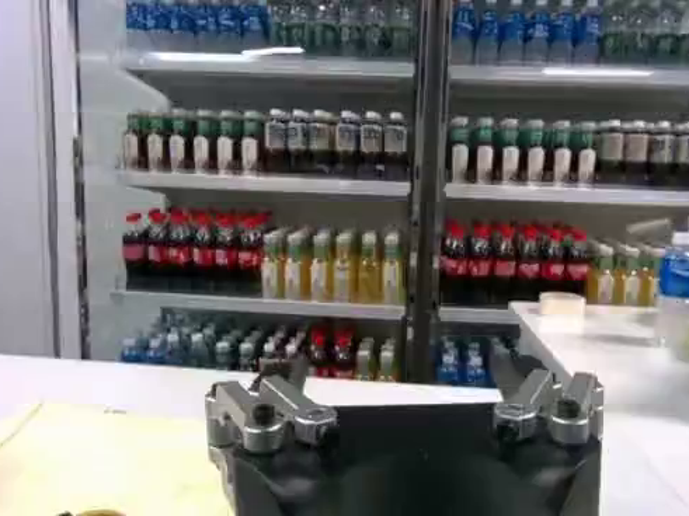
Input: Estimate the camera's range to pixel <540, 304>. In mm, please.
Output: 1036 mm
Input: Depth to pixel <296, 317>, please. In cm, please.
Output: 163 cm
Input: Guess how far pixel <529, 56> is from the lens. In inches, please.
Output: 53 in
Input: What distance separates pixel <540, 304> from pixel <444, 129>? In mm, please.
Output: 517 mm
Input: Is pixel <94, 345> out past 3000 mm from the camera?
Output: no
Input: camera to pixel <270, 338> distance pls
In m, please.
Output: 1.52 m
